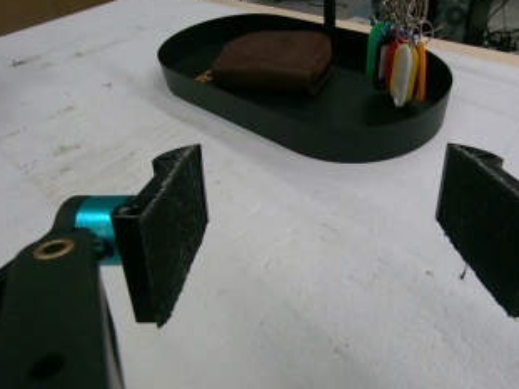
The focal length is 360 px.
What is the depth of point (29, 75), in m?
0.422
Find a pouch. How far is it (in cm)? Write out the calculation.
Pixel: (277, 60)
Edge pixels: (214, 62), (331, 62)
Apparent size = 331 - 214 = 117 px
Physical size: about 10.9 cm
Distance = focal length * physical size / apparent size = 360 * 10.9 / 117 = 33.5 cm
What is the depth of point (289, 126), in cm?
25.8
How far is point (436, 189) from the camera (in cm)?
23.2
